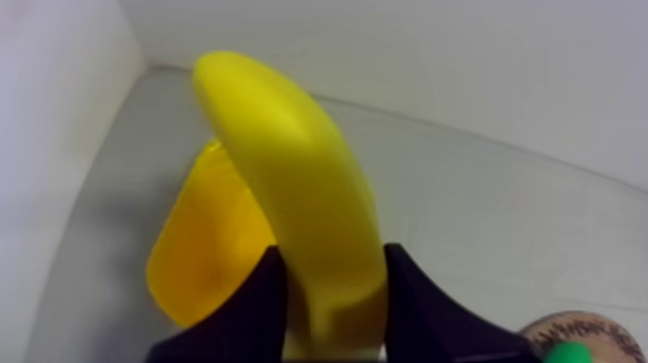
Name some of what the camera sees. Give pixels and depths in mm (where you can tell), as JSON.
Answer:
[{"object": "banana", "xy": [291, 172]}, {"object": "yellow basket", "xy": [200, 261], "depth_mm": 453}]

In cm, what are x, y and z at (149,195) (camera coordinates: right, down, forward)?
(-23.6, 1.9, 51.6)

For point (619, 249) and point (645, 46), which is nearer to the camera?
point (645, 46)

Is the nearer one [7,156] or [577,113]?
[7,156]

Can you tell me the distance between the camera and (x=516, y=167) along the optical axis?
1.801 ft

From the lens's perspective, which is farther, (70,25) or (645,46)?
(70,25)

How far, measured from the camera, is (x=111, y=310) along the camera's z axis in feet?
1.490

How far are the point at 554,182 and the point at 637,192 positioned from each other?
0.185 m

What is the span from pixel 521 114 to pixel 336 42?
26.1 cm

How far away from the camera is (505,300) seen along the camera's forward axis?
1.568 feet

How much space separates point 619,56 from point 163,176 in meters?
0.594

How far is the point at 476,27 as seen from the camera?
15.80 inches

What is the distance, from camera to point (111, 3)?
1.578 ft

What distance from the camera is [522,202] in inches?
20.84

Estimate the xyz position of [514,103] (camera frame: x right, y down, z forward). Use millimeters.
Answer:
(247, -101, 482)

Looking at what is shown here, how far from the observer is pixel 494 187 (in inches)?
21.11

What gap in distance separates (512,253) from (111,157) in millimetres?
580

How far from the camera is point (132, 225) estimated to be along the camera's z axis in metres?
0.499
